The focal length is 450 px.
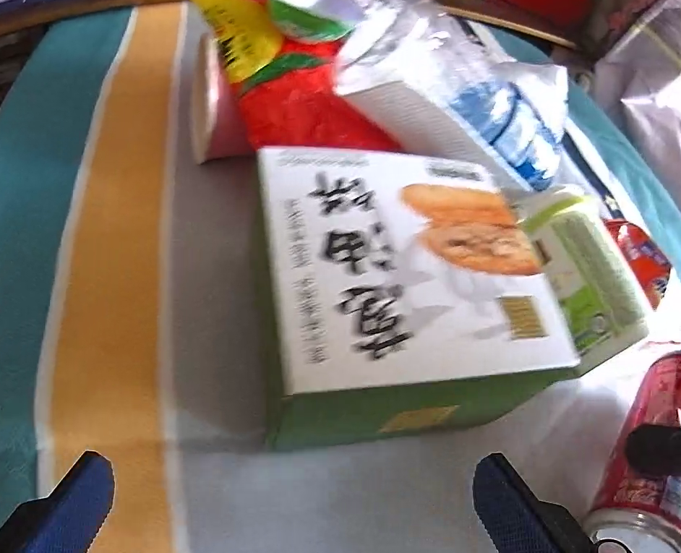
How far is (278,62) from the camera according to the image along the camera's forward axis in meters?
0.191

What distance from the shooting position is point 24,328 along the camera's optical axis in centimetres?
15.4

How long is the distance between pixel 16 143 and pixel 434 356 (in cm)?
27.9

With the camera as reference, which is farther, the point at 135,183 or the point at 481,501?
the point at 135,183

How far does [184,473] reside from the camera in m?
0.137

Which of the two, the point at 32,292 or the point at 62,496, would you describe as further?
the point at 32,292

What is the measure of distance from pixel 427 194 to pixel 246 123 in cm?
9.2

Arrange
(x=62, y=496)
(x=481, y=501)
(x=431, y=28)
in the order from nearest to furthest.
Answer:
(x=62, y=496)
(x=481, y=501)
(x=431, y=28)

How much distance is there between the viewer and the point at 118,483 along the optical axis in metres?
0.129

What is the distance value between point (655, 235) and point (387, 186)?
28.6cm

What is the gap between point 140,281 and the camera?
18.1 cm

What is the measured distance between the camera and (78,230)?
0.191m

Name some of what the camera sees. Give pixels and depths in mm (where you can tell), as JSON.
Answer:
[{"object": "pink cup", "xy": [214, 105], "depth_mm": 189}, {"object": "clear plastic bottle", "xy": [478, 82]}, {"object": "red snack bag", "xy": [296, 76], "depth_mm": 192}]

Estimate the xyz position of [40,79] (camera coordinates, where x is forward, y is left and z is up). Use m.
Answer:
(0.272, 0.232, 0.170)

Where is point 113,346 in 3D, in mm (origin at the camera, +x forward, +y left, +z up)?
(159, 91, -26)

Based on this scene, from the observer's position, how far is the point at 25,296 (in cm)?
16.3

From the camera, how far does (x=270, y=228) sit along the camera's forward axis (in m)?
0.131

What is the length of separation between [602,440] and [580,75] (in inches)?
24.01
